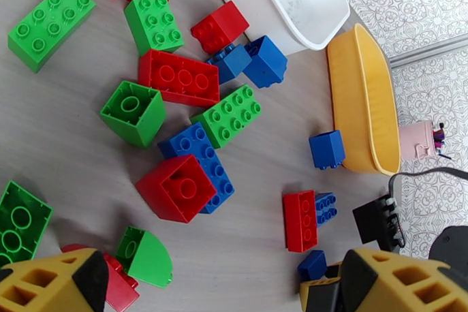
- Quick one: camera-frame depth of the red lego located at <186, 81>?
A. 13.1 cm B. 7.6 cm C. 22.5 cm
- C
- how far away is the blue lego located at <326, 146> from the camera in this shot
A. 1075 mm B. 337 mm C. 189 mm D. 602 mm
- B
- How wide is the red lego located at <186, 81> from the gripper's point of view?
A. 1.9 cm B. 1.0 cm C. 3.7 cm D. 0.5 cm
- C
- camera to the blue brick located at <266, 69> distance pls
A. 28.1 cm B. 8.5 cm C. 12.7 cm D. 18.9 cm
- A
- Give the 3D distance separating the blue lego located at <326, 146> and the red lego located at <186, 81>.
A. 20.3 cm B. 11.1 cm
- A
